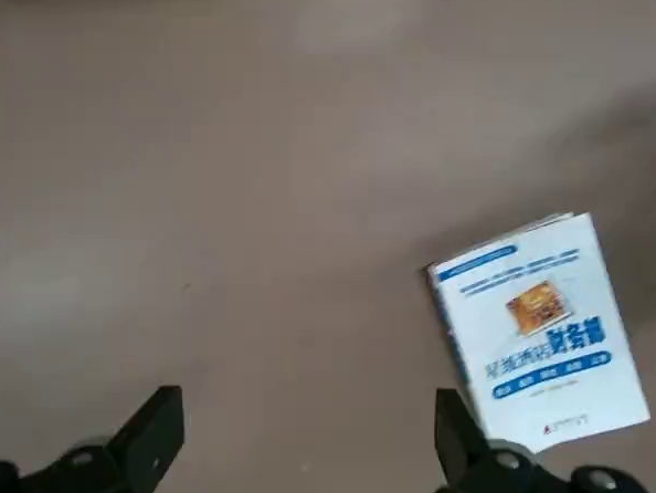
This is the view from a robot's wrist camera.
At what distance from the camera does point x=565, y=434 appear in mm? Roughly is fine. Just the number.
448
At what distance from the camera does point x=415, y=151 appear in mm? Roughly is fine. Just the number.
453
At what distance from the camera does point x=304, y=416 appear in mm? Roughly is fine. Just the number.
441
